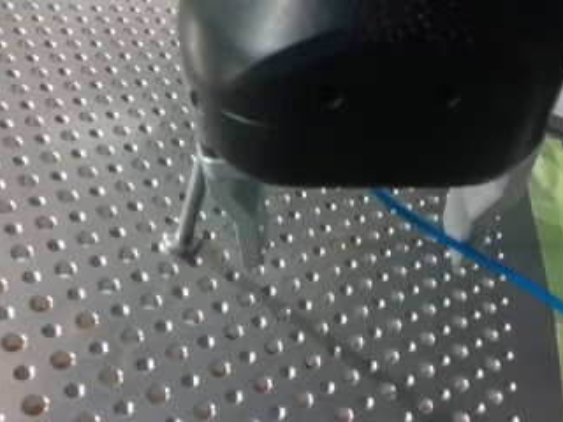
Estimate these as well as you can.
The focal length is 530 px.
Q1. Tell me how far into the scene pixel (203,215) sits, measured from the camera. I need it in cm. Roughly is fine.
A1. Roughly 30 centimeters.

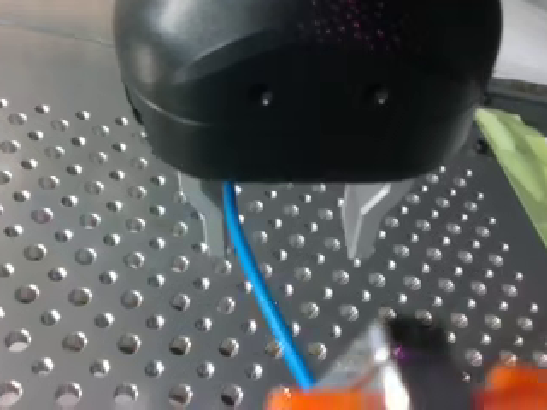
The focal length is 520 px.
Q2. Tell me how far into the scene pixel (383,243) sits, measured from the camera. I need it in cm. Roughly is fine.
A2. Roughly 28 centimeters.

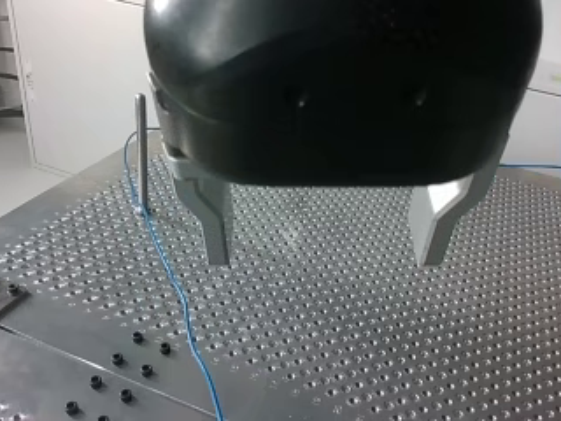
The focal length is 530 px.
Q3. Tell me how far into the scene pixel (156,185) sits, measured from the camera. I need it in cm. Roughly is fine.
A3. Roughly 76 centimeters.

